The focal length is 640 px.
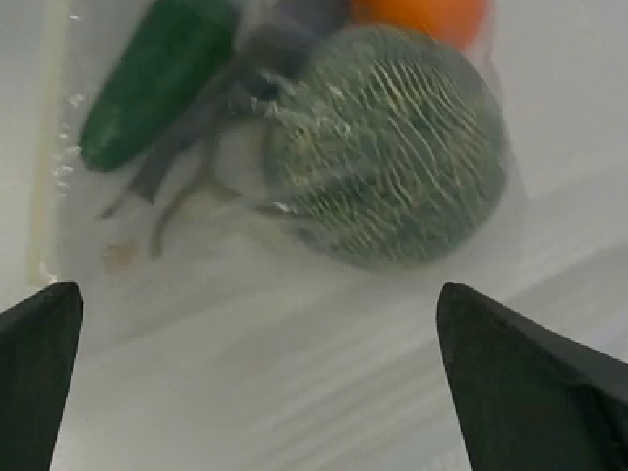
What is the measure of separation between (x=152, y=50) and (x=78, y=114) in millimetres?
56

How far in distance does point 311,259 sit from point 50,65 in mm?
182

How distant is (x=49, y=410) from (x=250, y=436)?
0.721ft

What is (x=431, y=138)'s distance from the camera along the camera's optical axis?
288 millimetres

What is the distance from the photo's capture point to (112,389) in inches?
12.43

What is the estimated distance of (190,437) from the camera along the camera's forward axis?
0.323m

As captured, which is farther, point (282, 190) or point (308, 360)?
point (308, 360)

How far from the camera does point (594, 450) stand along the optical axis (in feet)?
0.276

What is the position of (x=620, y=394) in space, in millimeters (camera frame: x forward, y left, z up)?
(86, -40, -21)

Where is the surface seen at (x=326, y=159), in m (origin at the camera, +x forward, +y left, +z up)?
(0.291, -0.005, 0.035)

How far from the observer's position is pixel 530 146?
0.433m

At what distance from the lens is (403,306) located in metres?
0.378

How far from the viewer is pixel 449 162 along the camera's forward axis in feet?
0.960

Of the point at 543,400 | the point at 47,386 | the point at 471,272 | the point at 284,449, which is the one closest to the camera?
the point at 543,400

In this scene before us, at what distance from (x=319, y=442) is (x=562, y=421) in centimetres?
26.7

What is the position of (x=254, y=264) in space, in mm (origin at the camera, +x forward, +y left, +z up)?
(353, 33, -16)

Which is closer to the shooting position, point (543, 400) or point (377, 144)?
point (543, 400)

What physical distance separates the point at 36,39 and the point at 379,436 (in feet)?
0.954

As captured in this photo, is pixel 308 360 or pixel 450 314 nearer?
pixel 450 314

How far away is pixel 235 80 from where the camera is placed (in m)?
0.345

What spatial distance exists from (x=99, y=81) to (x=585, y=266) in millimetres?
325

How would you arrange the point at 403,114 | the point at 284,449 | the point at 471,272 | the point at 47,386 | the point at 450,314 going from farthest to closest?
the point at 471,272, the point at 284,449, the point at 403,114, the point at 450,314, the point at 47,386

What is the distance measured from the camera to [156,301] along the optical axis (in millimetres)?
331
